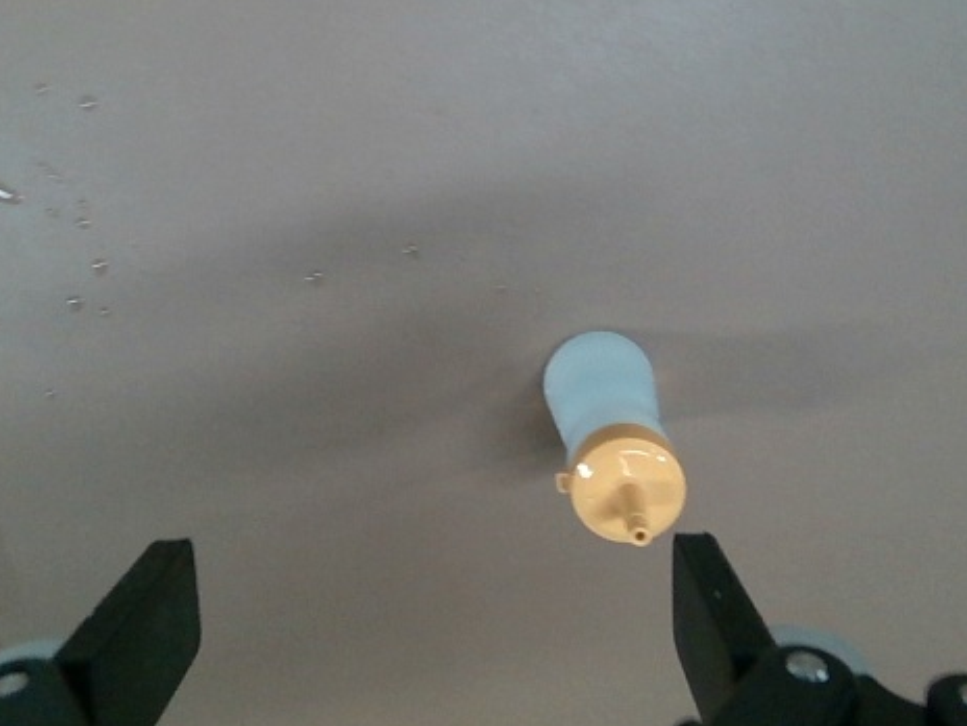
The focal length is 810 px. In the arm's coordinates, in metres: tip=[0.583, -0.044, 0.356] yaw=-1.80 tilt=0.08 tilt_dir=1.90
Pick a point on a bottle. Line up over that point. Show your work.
Bottle: at (613, 447)
Spot straight below the gripper: (505, 256)
Error right in the image ≈ 0.056 m
Error up in the image ≈ -0.064 m
Image right, in the arm's axes = (cos(yaw), sin(yaw)) = (cos(-1.80), sin(-1.80)) = (-0.227, -0.974)
Image up, in the arm's axes = (-sin(yaw), cos(yaw)) = (0.974, -0.227)
Move = error right · image right + error up · image up = 0.056 · (-0.227, -0.974) + (-0.064) · (0.974, -0.227) = (-0.075, -0.040) m
New position = tip + move = (0.583, -0.044) + (-0.075, -0.040) = (0.508, -0.084) m
Distance to move = √((-0.075)² + (-0.040)²) = 0.085 m
Already lined up (within 0.02 m)? 0.085 ≥ 0.02, so no
